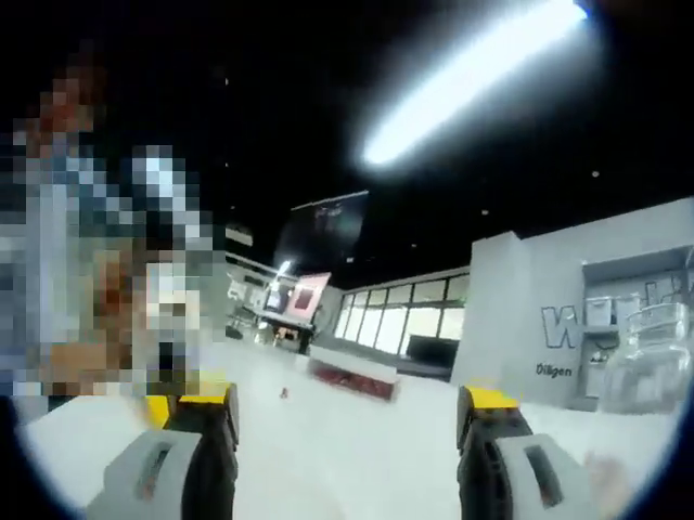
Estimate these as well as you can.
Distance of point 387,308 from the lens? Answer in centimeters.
507.3cm or so.
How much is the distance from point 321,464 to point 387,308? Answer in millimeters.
About 5002mm apart.
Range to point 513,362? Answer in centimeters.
It's about 193.2cm away.
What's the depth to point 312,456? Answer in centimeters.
Roughly 18.3cm.
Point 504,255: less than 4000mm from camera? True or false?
true
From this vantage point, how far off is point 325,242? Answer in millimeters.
It's 1056mm away.
